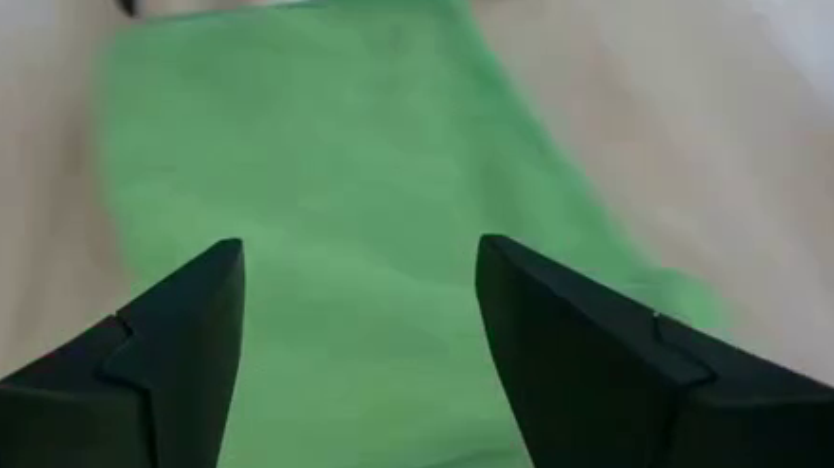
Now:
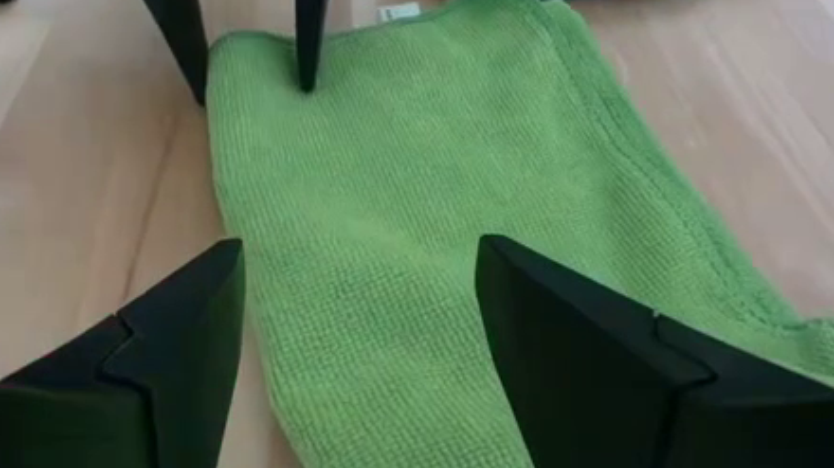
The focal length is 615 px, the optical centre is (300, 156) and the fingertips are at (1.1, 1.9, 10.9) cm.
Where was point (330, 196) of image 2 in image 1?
[222, 195]
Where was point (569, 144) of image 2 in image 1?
[454, 124]
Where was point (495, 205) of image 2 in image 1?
[385, 192]
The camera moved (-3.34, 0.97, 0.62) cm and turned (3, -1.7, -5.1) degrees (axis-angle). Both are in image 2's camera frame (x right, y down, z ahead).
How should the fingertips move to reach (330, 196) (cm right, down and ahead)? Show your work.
In image 1: (222, 195)
Lens distortion: small
Corrected for the turn = (222, 195) rotated by (-3, 1.7, 5.1) degrees = (236, 221)
Parallax in x = 236 - 330 = -94 px
Pixels from centre = 236 - 300 = -64 px
Depth = (focal length * move right - pixels from centre * move ahead) / parallax = (615 * (-3.34) - (-64) * 0.62) / (-94) = (-2054.1 - (-39.68)) / (-94) = -2014.42 / (-94) = 21.4 cm
Right of the camera = (x - centre x) * depth / focal length = (330 - 300) * 21.4 / 615 = 1.0 cm
Down from the camera = (y - centre y) * depth / focal length = (196 - 156) * 21.4 / 615 = 1.4 cm
Offset = (right, down, depth) - fingertips = (1.0, 1.4, 21.4) - (1.1, 1.9, 10.9) = (-0.1, -0.5, 10.5) cm
Between the fingers? no
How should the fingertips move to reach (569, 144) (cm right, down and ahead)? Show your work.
In image 1: (454, 124)
Lens distortion: small
Corrected for the turn = (454, 124) rotated by (-3, 1.7, 5.1) degrees = (474, 171)
Parallax in x = 474 - 569 = -95 px
Pixels from centre = 474 - 300 = 174 px
Depth = (focal length * move right - pixels from centre * move ahead) / parallax = (615 * (-3.34) - 174 * 0.62) / (-95) = (-2054.1 - 107.88) / (-95) = -2161.98 / (-95) = 22.8 cm
Right of the camera = (x - centre x) * depth / focal length = (569 - 300) * 22.8 / 615 = 10.0 cm
Down from the camera = (y - centre y) * depth / focal length = (144 - 156) * 22.8 / 615 = -0.4 cm
Offset = (right, down, depth) - fingertips = (10.0, -0.4, 22.8) - (1.1, 1.9, 10.9) = (8.9, -2.3, 11.9) cm
Between the fingers? no
